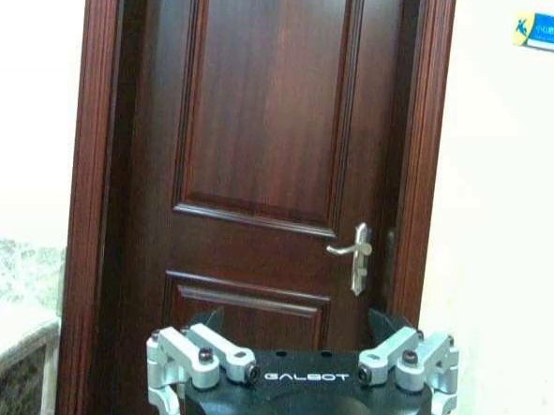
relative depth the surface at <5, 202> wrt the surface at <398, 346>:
0.555 meters.
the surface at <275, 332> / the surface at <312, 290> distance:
0.130 meters.
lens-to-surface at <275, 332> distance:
0.808 meters.
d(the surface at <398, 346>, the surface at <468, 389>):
0.771 meters.
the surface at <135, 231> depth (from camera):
0.795 meters.
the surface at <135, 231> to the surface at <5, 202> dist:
0.270 meters.
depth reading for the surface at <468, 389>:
0.722 meters.
